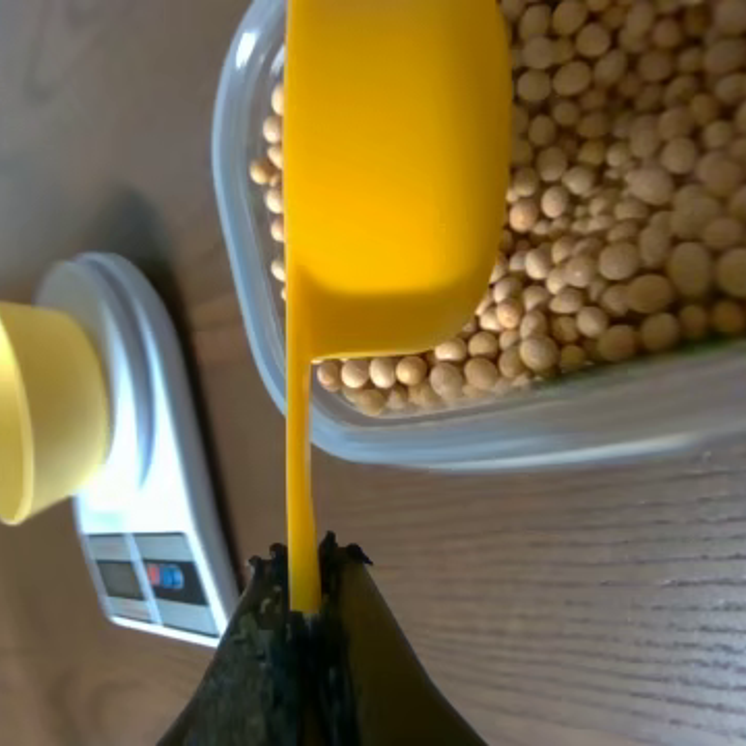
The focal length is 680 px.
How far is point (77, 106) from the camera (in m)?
0.421
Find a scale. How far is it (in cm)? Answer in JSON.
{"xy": [146, 514], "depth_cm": 36.0}
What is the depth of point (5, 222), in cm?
55.8
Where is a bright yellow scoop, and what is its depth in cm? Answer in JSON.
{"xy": [400, 83], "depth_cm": 9.3}
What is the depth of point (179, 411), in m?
0.333
